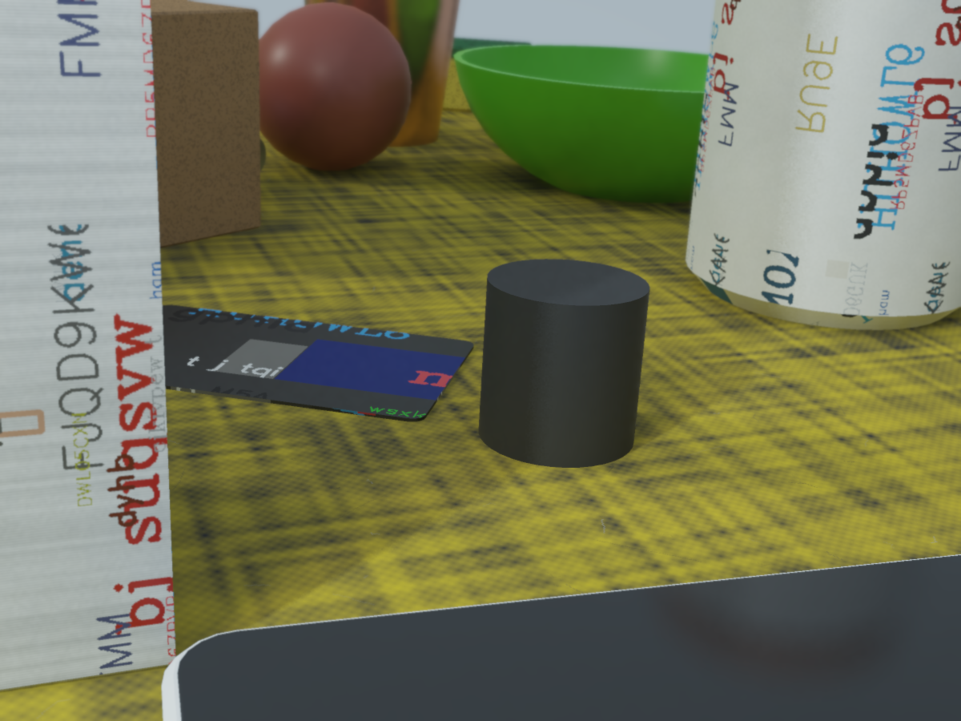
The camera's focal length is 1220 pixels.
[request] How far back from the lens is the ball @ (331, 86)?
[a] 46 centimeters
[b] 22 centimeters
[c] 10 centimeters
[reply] [a] 46 centimeters
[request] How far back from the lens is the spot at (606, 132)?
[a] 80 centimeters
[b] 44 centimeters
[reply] [b] 44 centimeters
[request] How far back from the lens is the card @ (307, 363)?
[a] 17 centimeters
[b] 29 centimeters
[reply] [b] 29 centimeters
